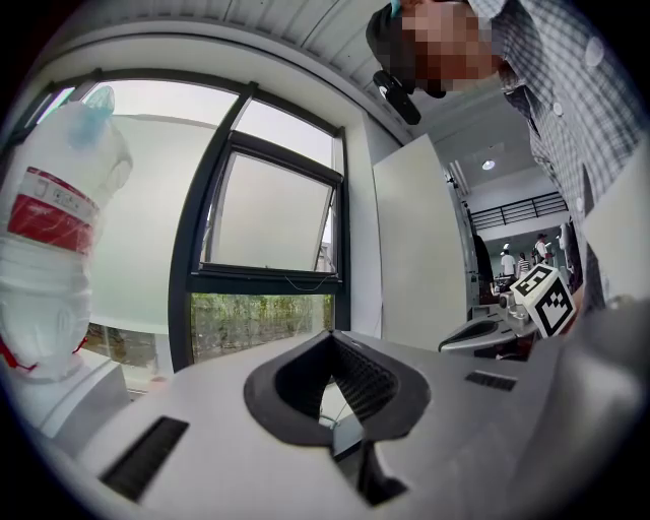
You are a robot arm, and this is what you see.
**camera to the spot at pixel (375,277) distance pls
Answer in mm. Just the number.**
846

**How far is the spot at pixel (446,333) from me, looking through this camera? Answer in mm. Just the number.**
493

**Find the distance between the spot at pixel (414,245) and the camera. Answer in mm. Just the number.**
669

